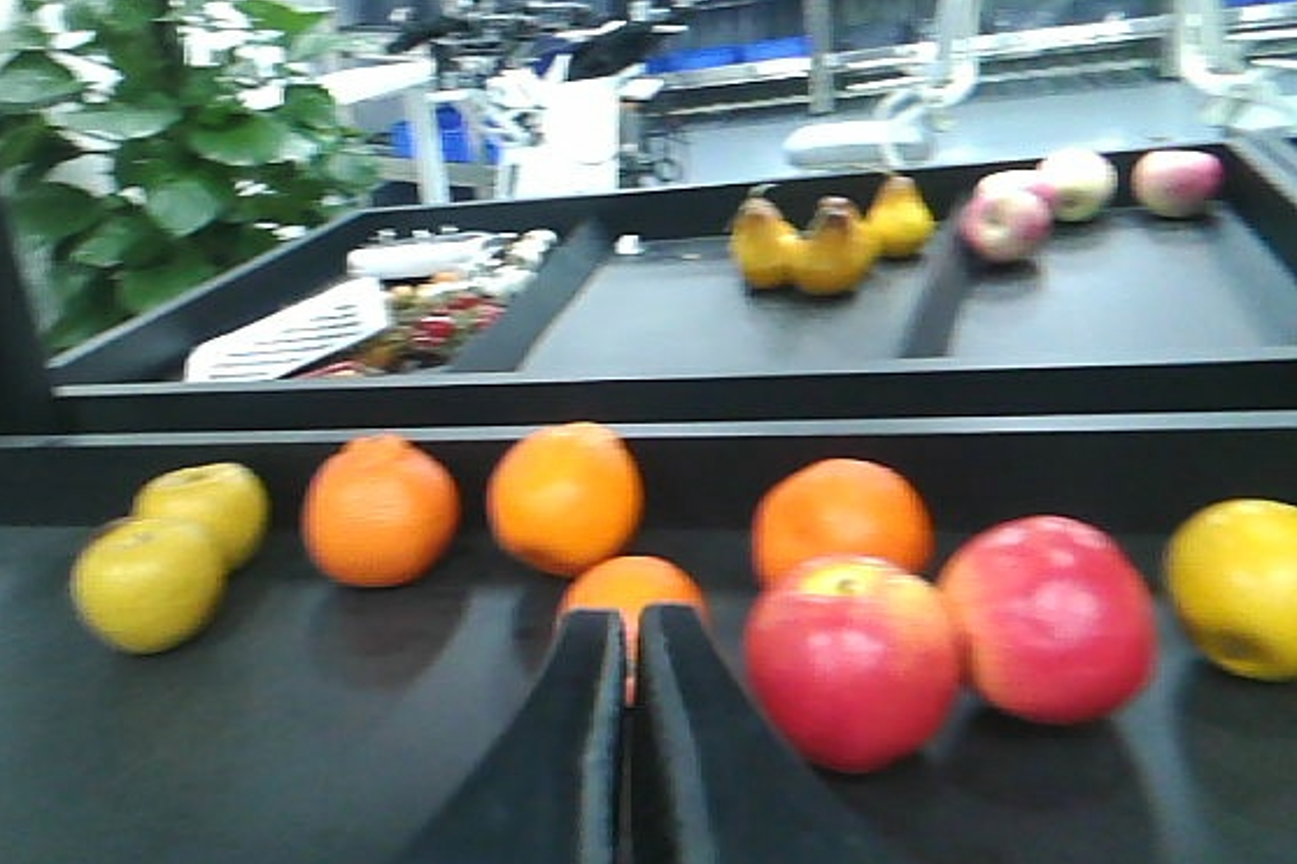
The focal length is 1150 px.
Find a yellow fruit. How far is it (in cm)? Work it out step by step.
Position in the image: (1265, 578)
Edge pixels: (1267, 501), (1267, 678)
Span in the image = 678 − 501 = 177 px
Actual span ≈ 8.3 cm
Depth = focal length × actual span ÷ span in the image = 1150 × 8.3 ÷ 177 = 53.9 cm
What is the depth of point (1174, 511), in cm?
69.3
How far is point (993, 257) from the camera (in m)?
1.241
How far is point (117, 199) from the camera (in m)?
2.407
